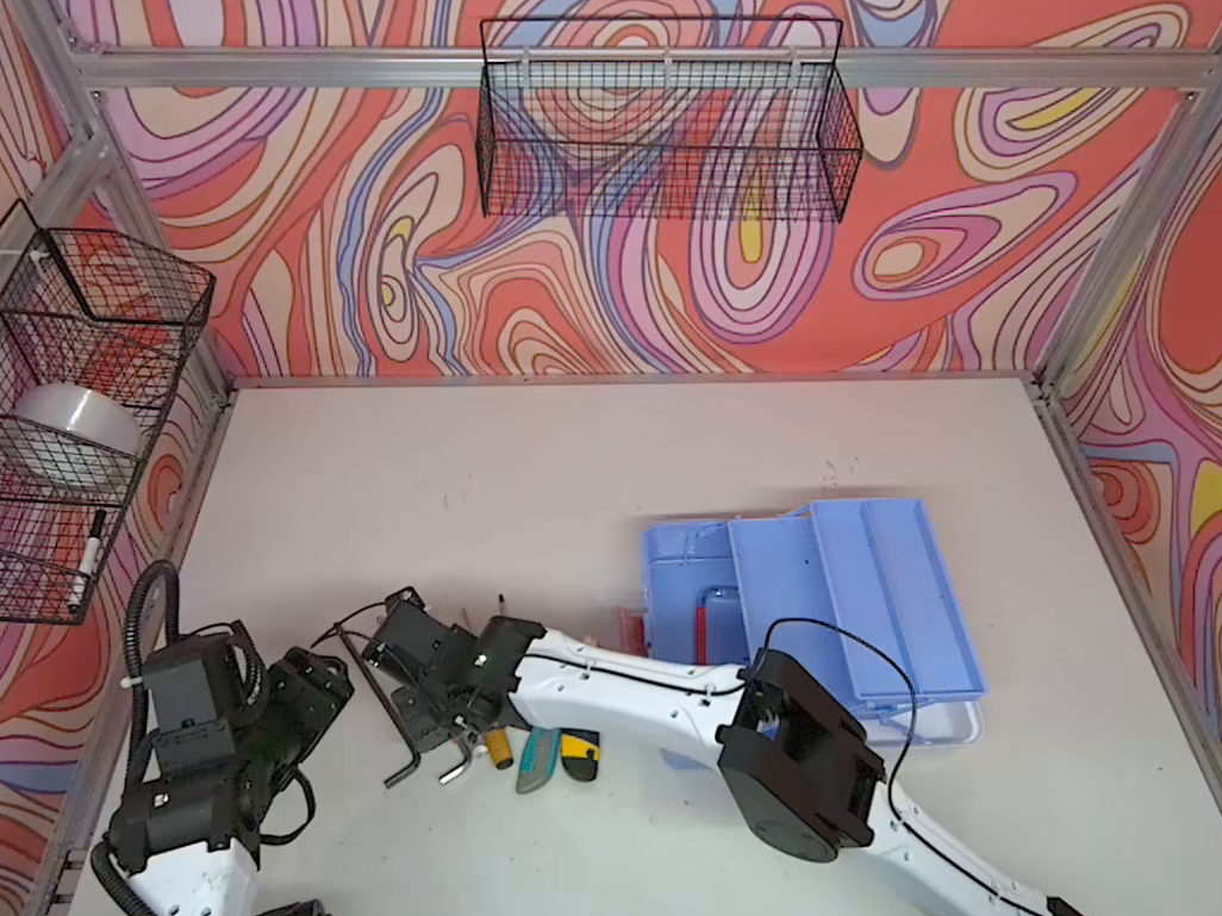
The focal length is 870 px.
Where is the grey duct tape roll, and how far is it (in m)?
(91, 413), 0.753 m
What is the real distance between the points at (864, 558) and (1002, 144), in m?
0.53
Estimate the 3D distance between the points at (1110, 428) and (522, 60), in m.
0.88
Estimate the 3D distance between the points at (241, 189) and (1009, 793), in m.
1.08
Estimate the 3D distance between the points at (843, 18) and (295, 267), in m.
0.72
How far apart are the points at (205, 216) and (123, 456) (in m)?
0.47
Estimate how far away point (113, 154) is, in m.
0.97
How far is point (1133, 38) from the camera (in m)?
0.93
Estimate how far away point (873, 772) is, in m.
0.61
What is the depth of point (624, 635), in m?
0.91
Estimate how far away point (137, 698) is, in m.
0.59
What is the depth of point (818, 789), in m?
0.57
